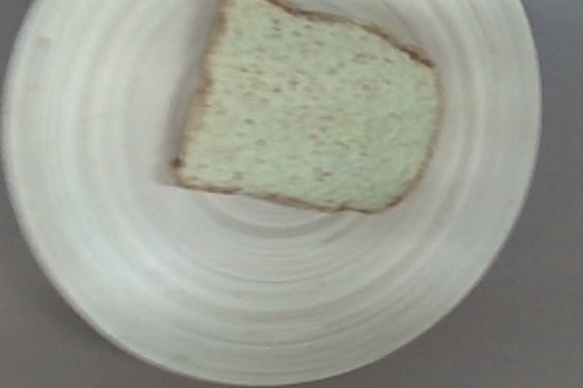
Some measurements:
How wide is the bread near <313, 113> from the gripper's point of view?
=> 13.9 centimetres
Find the distance between the plate near <226, 288> and the bread near <313, 113>.
=> 11.9 centimetres
Please report the distance between the lens and the plate.
=> 48.5 centimetres
